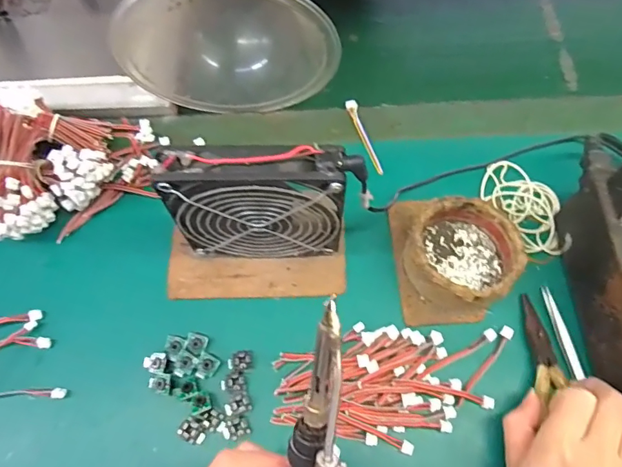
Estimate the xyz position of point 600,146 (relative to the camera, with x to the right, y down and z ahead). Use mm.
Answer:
(237, -71, 376)

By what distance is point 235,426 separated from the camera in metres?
0.326

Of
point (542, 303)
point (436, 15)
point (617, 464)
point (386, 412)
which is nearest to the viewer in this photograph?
point (617, 464)

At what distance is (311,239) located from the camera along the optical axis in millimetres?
347

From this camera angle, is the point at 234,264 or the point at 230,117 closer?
the point at 234,264

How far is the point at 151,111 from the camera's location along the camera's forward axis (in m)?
0.444

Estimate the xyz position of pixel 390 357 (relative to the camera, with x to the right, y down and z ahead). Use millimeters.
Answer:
(58, 91, 335)

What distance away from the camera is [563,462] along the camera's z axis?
10.49 inches

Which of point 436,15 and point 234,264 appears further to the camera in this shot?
point 436,15

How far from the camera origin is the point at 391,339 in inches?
13.45

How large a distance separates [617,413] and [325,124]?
31.8 centimetres

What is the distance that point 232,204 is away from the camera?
11.91 inches

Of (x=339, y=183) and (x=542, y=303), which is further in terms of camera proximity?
(x=542, y=303)

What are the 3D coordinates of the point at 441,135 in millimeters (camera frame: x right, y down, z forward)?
(127, -95, 447)

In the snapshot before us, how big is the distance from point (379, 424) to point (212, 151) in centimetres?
22.0

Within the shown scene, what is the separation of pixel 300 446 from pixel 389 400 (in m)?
0.127

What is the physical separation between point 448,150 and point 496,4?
0.209 metres

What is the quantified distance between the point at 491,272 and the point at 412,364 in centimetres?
10.3

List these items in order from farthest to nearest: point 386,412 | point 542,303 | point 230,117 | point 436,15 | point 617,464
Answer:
point 436,15, point 230,117, point 542,303, point 386,412, point 617,464

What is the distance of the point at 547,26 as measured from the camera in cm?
50.2

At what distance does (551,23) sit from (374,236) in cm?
33.0

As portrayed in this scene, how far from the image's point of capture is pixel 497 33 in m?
0.503

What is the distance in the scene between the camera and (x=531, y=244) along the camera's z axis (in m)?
0.382
